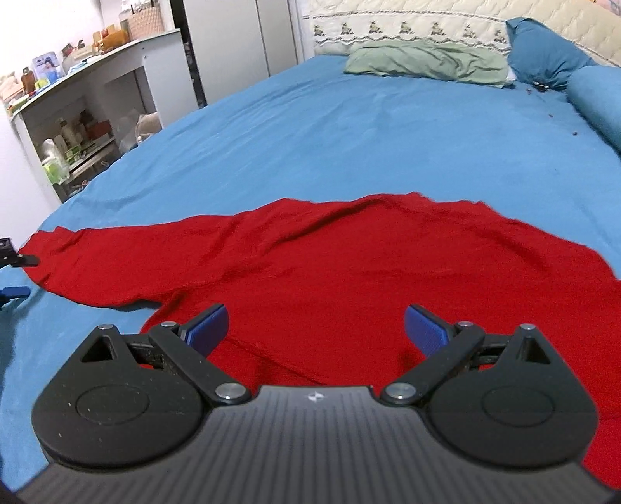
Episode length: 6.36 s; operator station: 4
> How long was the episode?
6.36 s
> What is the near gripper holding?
It doesn't seem to be holding anything; its jaws are open in front of the red cloth.
> Pixel (330, 257) or pixel (380, 318), farther from camera?
pixel (330, 257)
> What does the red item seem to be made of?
Soft fabric
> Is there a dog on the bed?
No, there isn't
> From the camera's point of view, is the rumpled green pillow located at (427, 61) more than 200 cm away?
no
> How much distance separates the camera from the quilted cream headboard located at (427, 23) in centimeters? Round it.
92
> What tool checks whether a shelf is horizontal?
A spirit level
